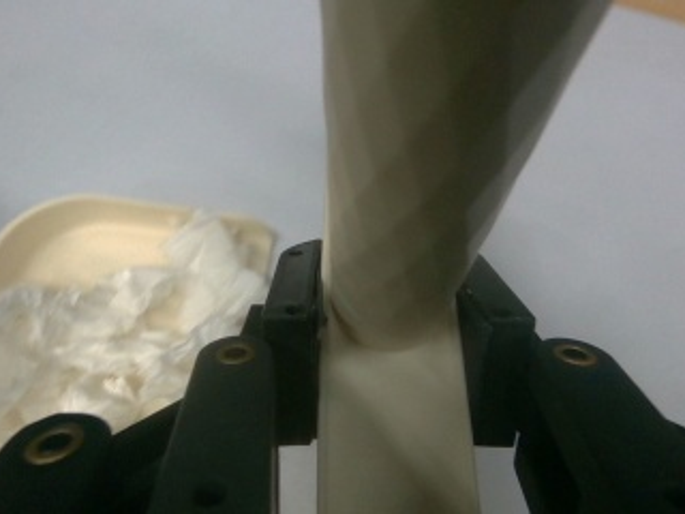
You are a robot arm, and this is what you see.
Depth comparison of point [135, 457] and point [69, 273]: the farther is point [69, 273].
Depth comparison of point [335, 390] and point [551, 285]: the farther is point [551, 285].
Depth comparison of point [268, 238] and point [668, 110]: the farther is point [668, 110].
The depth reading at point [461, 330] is 0.085 meters.
